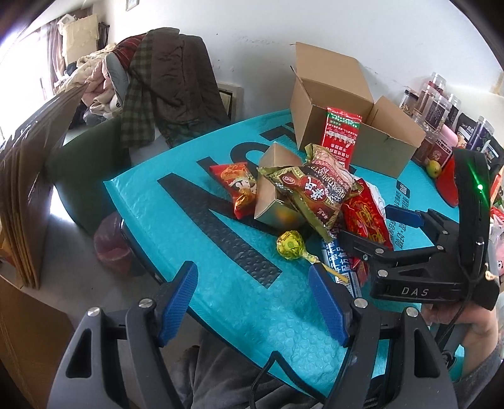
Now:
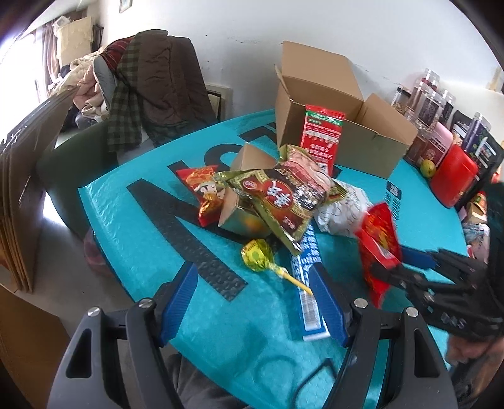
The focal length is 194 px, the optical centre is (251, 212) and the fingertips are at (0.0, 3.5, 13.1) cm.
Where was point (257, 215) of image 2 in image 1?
[294, 208]
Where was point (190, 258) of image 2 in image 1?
[227, 248]
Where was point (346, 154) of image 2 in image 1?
[361, 154]
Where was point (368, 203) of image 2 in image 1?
[381, 200]
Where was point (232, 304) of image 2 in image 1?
[269, 290]
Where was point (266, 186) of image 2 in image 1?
[303, 182]
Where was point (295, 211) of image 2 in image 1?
[328, 204]
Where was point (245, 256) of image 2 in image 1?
[280, 246]
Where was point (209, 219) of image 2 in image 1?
[243, 212]
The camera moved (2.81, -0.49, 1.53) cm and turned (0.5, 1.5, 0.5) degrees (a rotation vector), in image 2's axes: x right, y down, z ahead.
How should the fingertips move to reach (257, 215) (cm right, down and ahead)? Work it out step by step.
In image 1: (294, 208)
Lens distortion: small
Corrected for the turn = (294, 208) rotated by (-0.5, -1.5, -0.5) degrees = (289, 209)
Shift in x = 289 − 257 = 32 px
Pixels from centre = 289 − 251 = 38 px
Depth = (focal length × move right − pixels from centre × move ahead) / shift = (194 × 2.81 − 38 × 1.53) / 32 = (545.14 − 58.14) / 32 = 487 / 32 = 15.2 cm
Right of the camera = (x − centre x) × depth / focal length = (257 − 251) × 15.2 / 194 = 0.5 cm
Down from the camera = (y − centre y) × depth / focal length = (215 − 212) × 15.2 / 194 = 0.2 cm
From the fingertips = (right, down, depth) − fingertips = (0.5, 0.2, 15.2) − (0.0, 3.5, 13.1) = (0.5, -3.3, 2.1) cm
If I closed now, would that point be between the fingertips? no
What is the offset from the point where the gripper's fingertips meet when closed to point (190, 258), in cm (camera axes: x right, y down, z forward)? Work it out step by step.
In image 1: (227, 248)
Lens distortion: too large to triangulate
Estimated depth ≈ 16.5 cm
Right of the camera ≈ -5.5 cm
Down from the camera ≈ 4.1 cm
From the fingertips = (right, down, depth) − fingertips = (-5.5, 4.1, 16.5) − (0.0, 3.5, 13.1) = (-5.5, 0.6, 3.4) cm
If I closed now, would that point be between the fingertips? no
